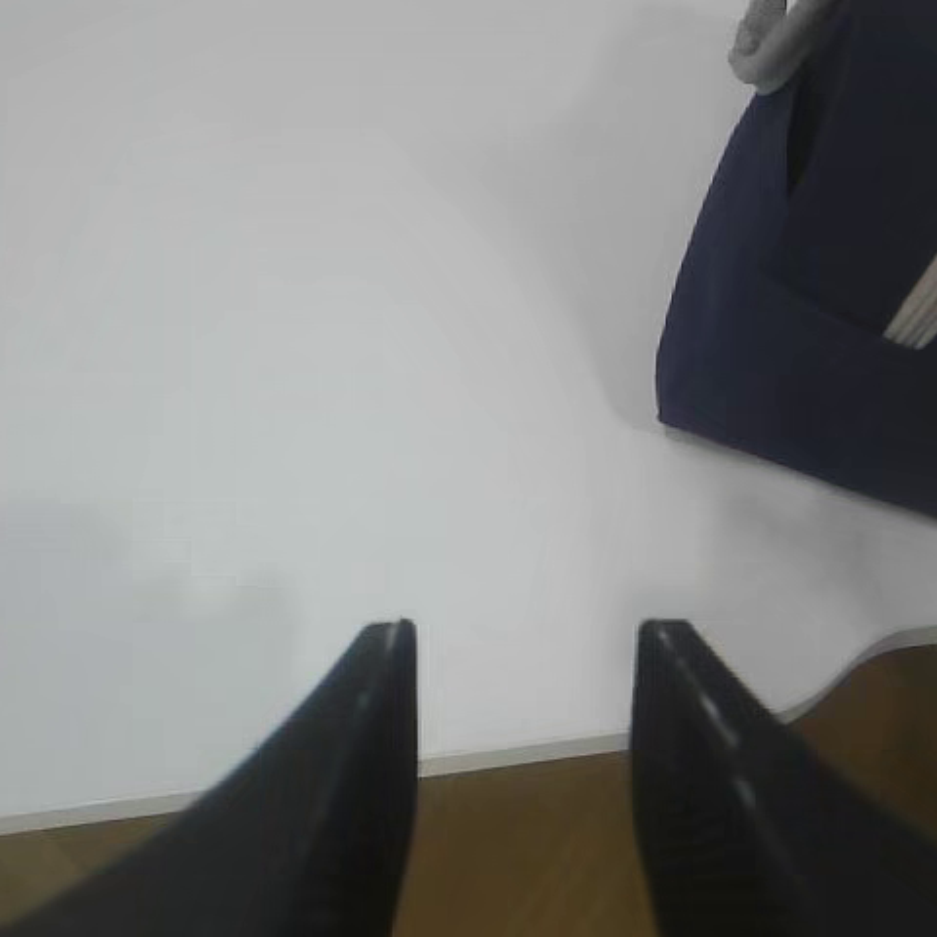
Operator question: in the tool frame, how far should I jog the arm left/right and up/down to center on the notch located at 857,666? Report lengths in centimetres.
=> You'd move 12.2 centimeters right and 12.9 centimeters down.
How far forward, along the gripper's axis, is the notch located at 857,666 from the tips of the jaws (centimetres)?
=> About 19.5 centimeters, forward only.
